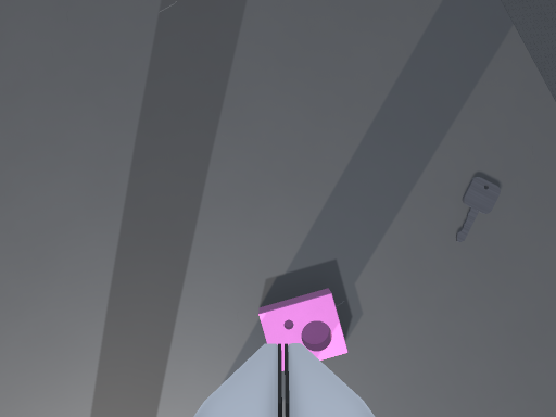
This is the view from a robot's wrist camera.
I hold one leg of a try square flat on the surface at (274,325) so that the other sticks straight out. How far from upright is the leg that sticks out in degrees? 0 degrees
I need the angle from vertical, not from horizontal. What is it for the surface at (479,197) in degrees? 90 degrees
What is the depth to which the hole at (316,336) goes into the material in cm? 1.6 centimetres
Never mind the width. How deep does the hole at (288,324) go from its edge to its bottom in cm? 0.7 centimetres
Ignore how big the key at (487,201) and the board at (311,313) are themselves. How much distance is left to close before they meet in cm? 11.7 centimetres
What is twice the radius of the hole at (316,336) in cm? 2.5 centimetres
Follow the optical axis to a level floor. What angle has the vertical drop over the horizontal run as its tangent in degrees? 89 degrees
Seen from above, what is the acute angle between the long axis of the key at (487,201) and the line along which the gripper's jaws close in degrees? 63 degrees
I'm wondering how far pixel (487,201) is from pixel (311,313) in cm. 17.7 centimetres
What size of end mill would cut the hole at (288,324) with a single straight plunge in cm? 0.8 centimetres
